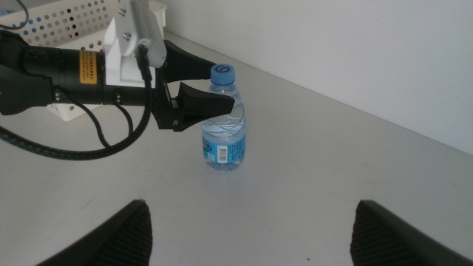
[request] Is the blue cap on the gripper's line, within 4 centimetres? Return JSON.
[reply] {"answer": true}
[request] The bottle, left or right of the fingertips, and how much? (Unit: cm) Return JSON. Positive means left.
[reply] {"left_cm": 2.5}
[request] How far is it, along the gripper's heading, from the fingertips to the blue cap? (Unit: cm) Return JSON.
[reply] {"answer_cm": 32.7}
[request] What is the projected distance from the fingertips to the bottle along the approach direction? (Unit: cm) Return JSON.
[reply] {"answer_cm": 33.1}
